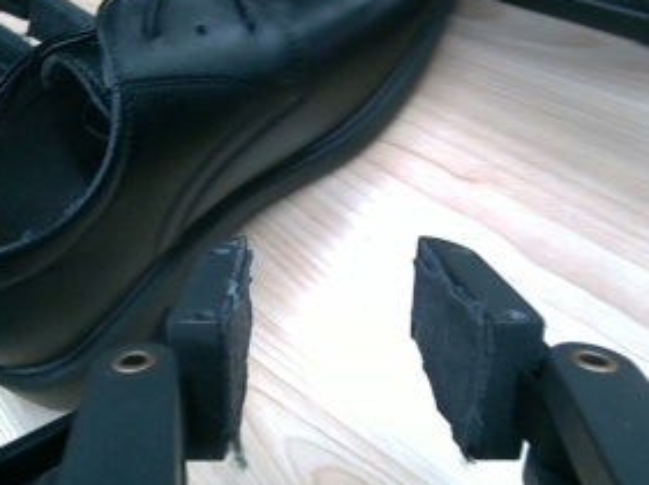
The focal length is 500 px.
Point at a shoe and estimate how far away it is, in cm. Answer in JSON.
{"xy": [178, 112], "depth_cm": 15.7}
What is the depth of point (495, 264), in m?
0.19
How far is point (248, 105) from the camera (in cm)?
17.4
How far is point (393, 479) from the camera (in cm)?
16.7
